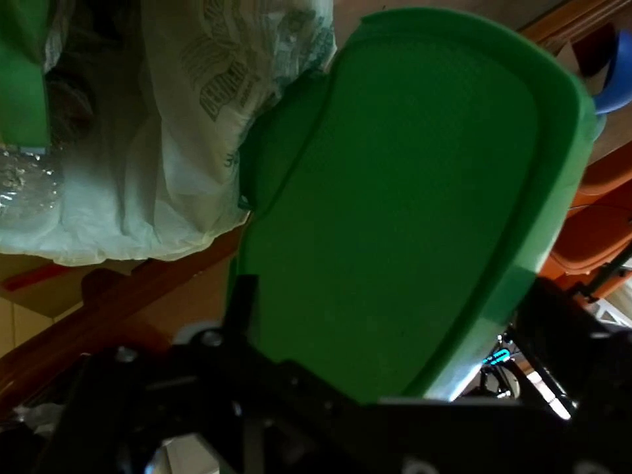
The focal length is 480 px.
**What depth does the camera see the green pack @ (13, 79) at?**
8.3 in

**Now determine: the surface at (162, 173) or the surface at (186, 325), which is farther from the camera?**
the surface at (186, 325)

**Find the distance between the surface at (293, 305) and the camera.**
11.6 in

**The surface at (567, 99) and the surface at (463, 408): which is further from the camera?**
the surface at (567, 99)

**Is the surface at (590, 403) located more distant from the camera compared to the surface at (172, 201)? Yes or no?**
no

